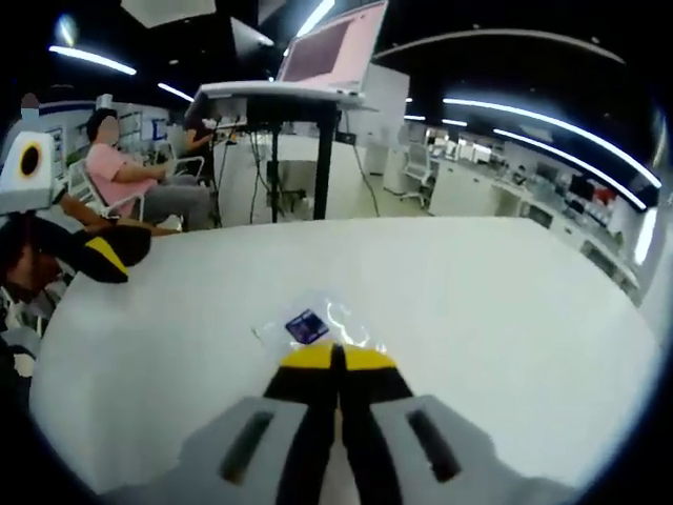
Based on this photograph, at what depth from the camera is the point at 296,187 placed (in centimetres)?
188.4

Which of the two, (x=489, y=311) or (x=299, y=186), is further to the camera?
(x=299, y=186)

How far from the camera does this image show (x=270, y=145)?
140.0 centimetres

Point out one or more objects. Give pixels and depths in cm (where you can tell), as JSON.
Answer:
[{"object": "screen", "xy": [315, 53]}, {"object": "seated person", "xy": [125, 174]}, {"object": "small clear packet", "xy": [306, 326]}, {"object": "white table", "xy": [505, 305], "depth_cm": 17.2}]

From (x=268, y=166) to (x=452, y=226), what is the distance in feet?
4.694

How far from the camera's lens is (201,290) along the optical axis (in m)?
0.152

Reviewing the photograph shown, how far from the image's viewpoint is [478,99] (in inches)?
119.75

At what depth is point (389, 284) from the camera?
0.189 meters

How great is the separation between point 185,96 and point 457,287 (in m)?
6.033

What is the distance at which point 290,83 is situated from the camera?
22.8 centimetres

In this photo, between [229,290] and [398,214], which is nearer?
[229,290]

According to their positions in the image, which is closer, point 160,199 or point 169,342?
point 169,342

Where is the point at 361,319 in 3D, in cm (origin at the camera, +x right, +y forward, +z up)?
(1.8, 15.1, -5.0)

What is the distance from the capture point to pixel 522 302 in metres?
0.175

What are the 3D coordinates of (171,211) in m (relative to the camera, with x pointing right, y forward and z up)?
(-0.962, 1.025, 0.220)

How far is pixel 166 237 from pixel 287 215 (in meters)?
1.594

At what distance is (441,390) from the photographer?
0.331 feet

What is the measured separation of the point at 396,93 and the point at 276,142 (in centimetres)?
377.0
